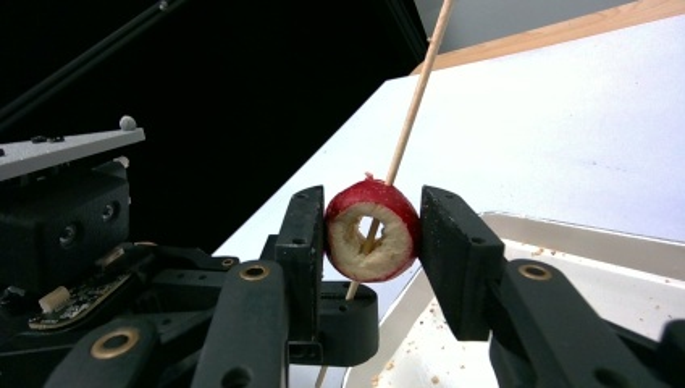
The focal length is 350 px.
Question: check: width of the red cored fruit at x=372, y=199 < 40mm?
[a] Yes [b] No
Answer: [a] Yes

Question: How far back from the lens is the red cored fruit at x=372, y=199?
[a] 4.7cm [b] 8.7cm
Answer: [b] 8.7cm

